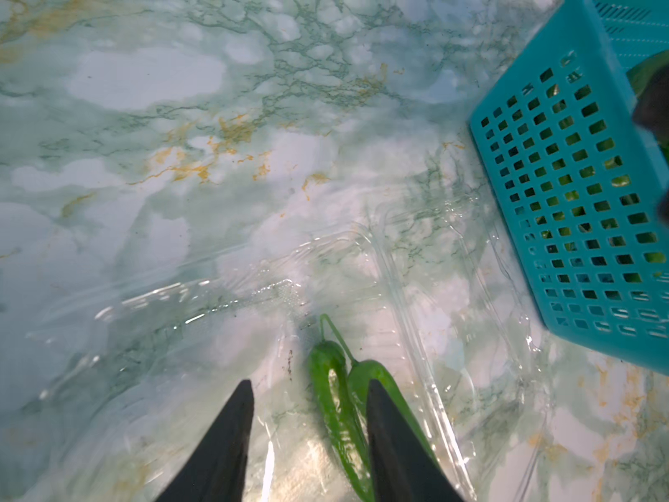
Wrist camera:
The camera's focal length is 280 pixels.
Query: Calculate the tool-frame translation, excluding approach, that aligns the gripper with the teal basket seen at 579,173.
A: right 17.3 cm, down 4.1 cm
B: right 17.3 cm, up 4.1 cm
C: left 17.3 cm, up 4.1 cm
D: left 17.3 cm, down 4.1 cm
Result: B
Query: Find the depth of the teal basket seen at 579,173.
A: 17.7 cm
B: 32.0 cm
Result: A
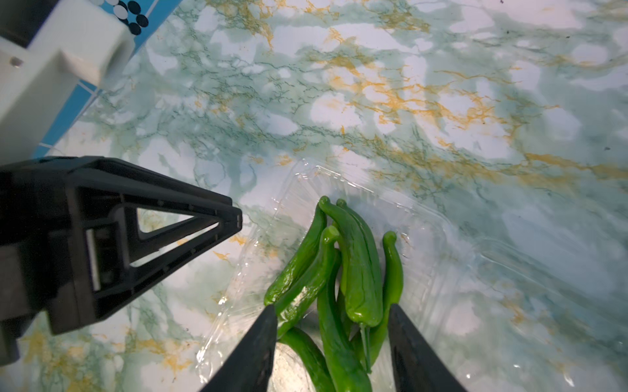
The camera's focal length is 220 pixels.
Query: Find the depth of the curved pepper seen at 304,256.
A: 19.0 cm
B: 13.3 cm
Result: A
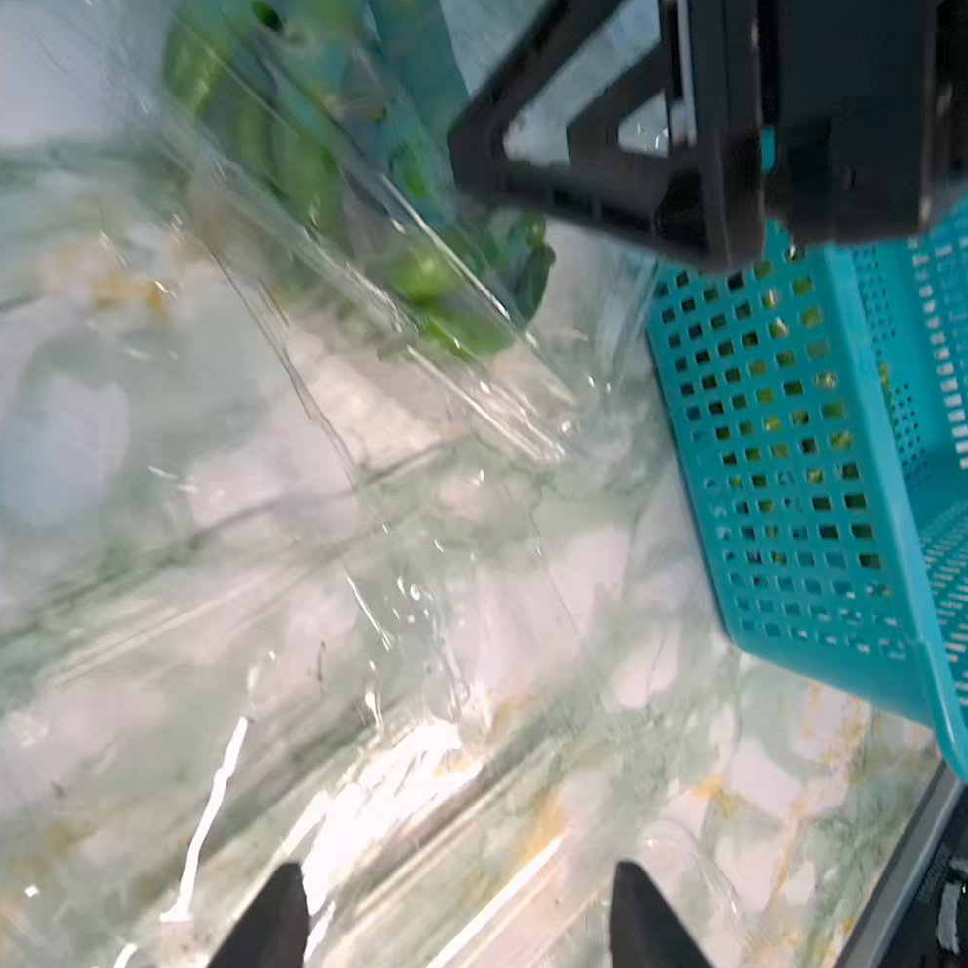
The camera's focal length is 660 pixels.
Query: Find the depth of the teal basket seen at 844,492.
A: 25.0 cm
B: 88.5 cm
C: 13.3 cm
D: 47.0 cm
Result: A
